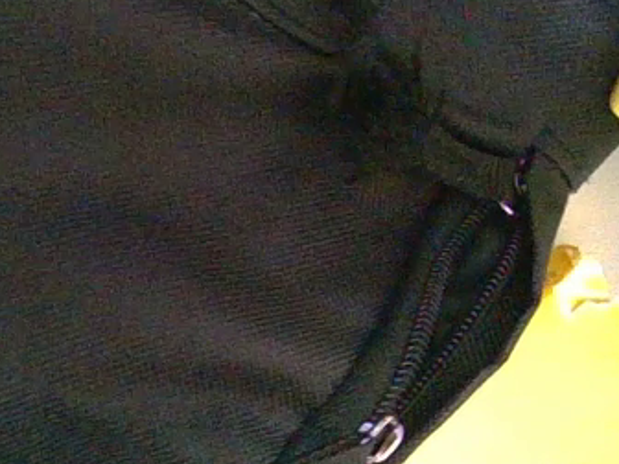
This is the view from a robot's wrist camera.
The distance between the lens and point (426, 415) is 147 millimetres.
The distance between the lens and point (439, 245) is 162 millimetres.
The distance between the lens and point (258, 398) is 147 millimetres.
